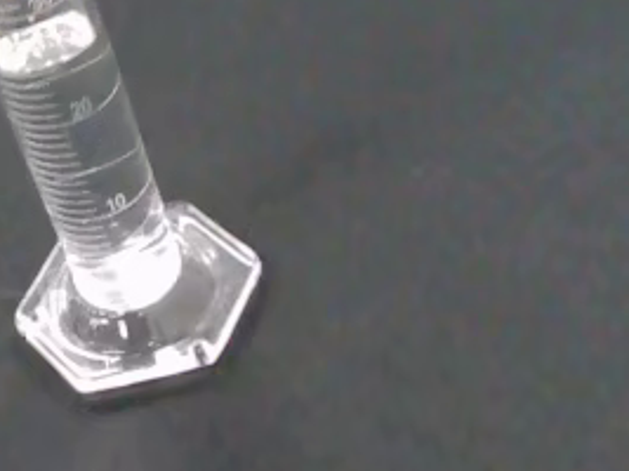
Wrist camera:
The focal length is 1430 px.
(1) Estimate how far from the lens the spot at (472, 50) is.
Solution: 405mm.
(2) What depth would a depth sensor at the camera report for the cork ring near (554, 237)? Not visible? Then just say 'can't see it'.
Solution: can't see it
(3) Work out how far the graduated cylinder near (53, 67) is from the spot at (491, 399). Not visible? Then just say 'can't see it'.
Solution: 119mm.
(4) How far off is the spot at (540, 304) from whoever took this picture?
Solution: 336mm.
